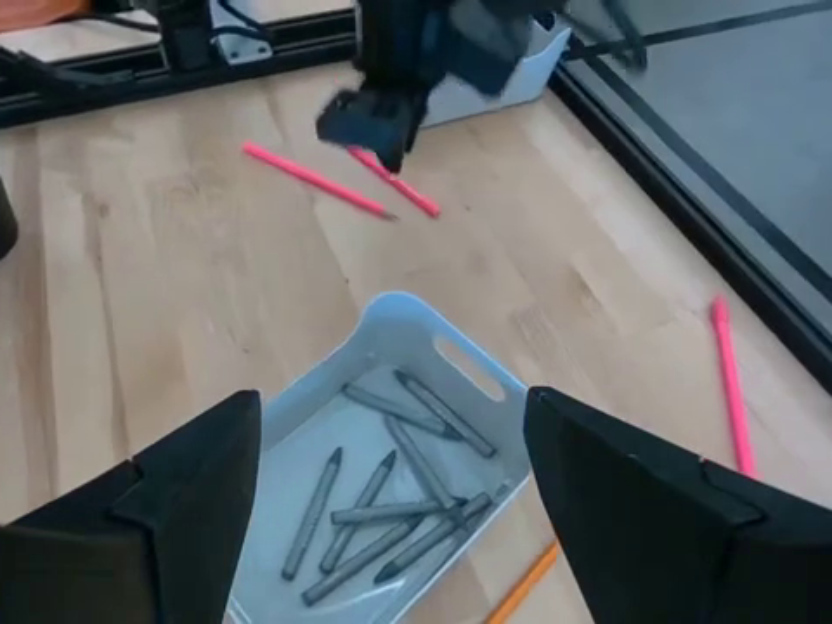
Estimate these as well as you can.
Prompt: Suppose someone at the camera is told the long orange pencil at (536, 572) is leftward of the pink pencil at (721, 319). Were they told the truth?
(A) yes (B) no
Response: A

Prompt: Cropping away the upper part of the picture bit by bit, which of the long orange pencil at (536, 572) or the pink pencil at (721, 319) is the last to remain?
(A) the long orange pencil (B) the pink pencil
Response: A

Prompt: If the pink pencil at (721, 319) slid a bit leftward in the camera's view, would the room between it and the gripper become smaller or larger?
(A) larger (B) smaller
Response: B

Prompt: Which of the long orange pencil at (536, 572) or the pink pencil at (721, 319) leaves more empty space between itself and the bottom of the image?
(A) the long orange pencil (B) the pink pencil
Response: B

